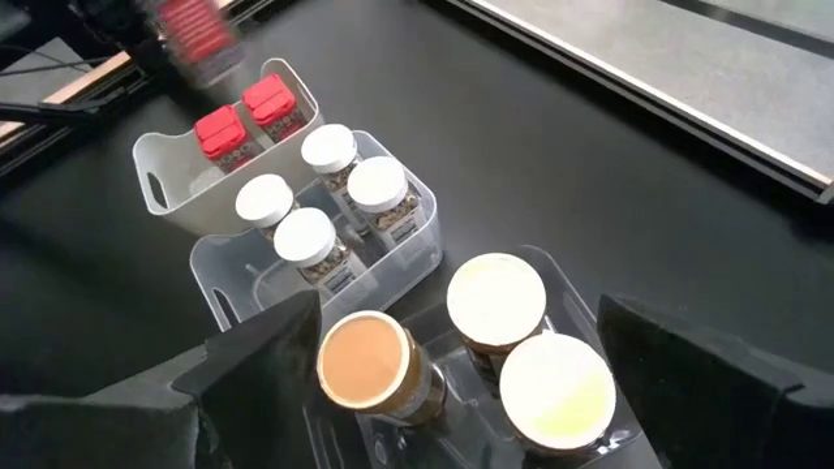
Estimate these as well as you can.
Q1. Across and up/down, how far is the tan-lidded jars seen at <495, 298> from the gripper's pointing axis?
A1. 0.033 m right, then 0.065 m down

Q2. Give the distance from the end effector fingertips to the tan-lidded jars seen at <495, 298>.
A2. 0.142 m

